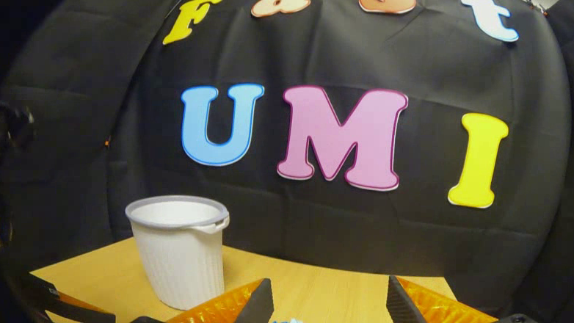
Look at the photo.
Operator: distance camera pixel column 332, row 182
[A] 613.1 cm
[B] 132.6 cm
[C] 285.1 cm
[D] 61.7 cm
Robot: [D]
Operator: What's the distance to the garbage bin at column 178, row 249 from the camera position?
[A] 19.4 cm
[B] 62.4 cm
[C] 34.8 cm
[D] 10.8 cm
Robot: [C]
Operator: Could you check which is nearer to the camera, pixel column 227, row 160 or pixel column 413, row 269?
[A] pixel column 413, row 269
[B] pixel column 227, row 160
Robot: [A]
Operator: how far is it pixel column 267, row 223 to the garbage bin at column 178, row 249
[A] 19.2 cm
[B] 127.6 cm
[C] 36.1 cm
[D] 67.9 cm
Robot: [C]
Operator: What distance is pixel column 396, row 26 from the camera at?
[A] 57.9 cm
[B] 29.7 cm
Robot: [A]
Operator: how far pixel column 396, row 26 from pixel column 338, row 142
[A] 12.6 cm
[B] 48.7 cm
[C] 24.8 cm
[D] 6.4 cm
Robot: [B]
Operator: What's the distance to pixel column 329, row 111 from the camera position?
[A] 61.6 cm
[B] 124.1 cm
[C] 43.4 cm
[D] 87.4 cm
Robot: [A]
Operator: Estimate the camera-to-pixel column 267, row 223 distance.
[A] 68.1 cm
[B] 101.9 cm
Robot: [A]
